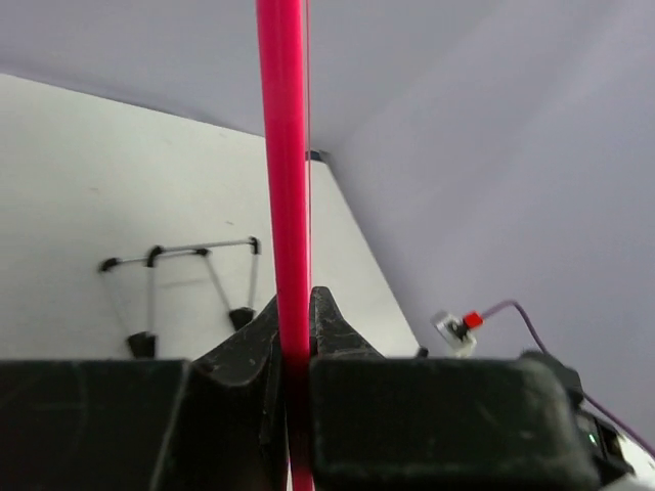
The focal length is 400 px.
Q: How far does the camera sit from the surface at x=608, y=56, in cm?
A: 70.5 centimeters.
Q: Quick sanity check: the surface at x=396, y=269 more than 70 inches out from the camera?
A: No.
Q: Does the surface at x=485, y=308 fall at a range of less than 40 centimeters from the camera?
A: No.
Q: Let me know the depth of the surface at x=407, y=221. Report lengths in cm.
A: 94.5 centimeters.
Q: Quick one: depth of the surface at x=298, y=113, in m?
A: 0.070 meters.
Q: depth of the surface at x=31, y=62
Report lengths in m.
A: 0.517 meters.
